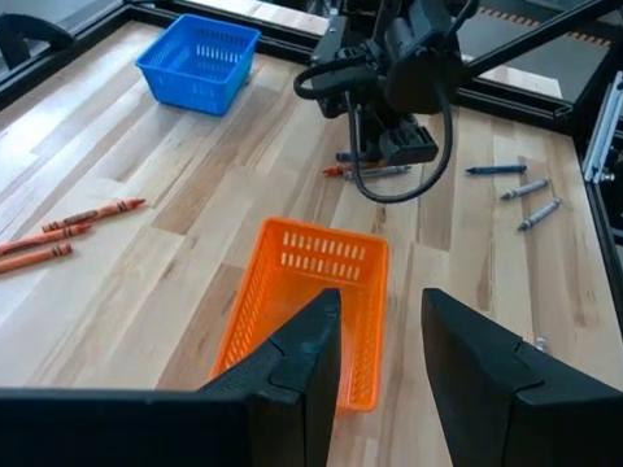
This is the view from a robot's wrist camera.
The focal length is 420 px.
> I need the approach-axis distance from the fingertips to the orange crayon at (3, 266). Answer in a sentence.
Along the gripper's pointing direction, the orange crayon at (3, 266) lies ahead of the fingertips by 22.9 cm.
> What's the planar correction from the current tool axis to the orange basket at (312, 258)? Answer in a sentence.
The sideways and vertical offset from the gripper's axis to the orange basket at (312, 258) is 4.5 cm to the left and 9.8 cm down.
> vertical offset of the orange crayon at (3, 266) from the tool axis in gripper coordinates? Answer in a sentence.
The gripper's vertical error to the orange crayon at (3, 266), expressed in its own frame, is 9.0 cm down.
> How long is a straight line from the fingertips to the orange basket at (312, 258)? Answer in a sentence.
Distance from the claw tips to the orange basket is estimated at 28.8 cm.
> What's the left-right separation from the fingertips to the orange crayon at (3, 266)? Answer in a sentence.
The TCP must translate sideways to align with the orange crayon at (3, 266), by 30.7 cm to the left.
